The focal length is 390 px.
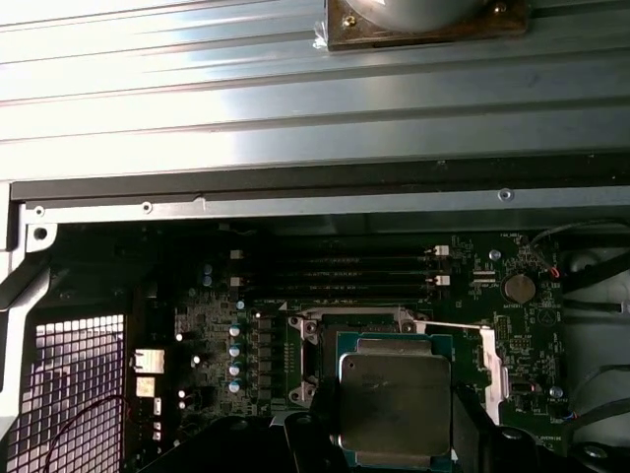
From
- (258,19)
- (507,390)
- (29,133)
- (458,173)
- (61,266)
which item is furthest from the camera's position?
(29,133)

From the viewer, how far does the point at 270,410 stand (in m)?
0.291

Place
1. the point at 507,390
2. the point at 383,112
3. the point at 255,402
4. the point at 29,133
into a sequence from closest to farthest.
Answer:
the point at 507,390
the point at 255,402
the point at 383,112
the point at 29,133

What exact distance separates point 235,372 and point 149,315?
3.12 inches

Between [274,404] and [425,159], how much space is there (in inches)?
8.79

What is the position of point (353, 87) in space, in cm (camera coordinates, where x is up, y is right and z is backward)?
(13.1, 3.4, -32.5)

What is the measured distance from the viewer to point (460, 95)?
12.29 inches

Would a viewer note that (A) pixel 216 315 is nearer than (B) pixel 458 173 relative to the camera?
No

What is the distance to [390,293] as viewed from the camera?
0.284 meters

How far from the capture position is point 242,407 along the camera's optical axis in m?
0.294

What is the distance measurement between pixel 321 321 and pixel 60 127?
307 millimetres

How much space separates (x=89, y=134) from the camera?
0.360 m

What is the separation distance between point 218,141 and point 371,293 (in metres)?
0.185

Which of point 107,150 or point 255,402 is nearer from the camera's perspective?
point 255,402

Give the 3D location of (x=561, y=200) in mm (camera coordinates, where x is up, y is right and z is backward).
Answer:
(15, 87, -135)

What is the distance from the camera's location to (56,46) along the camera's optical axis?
0.375 meters

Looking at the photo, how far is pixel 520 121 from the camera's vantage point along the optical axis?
303 millimetres

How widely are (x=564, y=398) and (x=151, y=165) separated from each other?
0.370 m

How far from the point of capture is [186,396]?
29.2 cm

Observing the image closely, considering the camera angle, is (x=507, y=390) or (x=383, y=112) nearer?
(x=507, y=390)

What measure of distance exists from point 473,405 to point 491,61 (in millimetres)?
287

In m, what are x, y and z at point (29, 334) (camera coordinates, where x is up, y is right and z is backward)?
(-0.043, -0.136, -0.185)

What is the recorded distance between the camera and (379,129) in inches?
12.56
